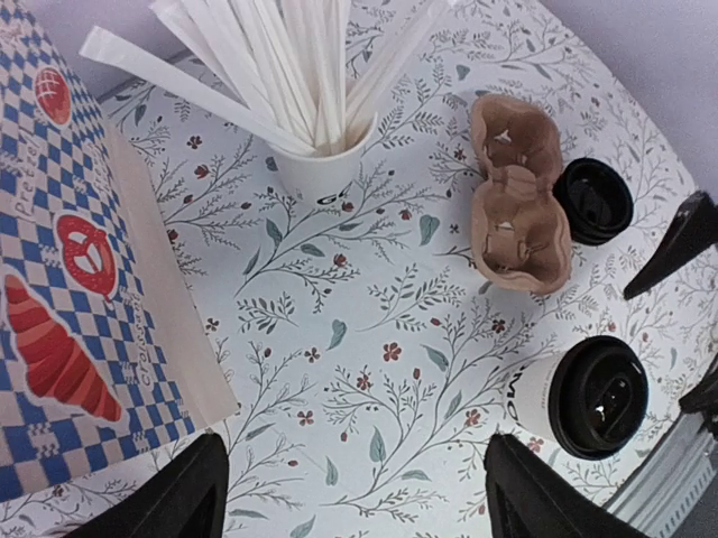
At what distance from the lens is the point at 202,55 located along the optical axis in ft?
0.619

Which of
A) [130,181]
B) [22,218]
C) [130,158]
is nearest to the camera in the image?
[22,218]

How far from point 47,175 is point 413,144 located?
332mm

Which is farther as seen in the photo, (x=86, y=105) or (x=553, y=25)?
(x=553, y=25)

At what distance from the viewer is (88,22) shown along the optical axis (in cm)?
29.9

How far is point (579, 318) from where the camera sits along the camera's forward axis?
34.5 centimetres

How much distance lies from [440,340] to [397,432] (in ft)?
0.293

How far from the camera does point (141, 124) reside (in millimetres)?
372

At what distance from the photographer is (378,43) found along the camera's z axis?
1.404 feet

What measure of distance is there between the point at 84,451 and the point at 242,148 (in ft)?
1.071

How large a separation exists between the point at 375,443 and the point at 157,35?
1.703 ft

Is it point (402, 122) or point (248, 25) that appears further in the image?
point (402, 122)

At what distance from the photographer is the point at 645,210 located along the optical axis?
1.290 ft

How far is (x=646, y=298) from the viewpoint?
1.174 ft

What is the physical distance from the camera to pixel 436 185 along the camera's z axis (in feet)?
1.225

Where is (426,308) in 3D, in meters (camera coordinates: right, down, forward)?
(0.064, 0.040, 0.337)

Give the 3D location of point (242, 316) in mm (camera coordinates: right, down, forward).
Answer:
(-99, 46, 323)
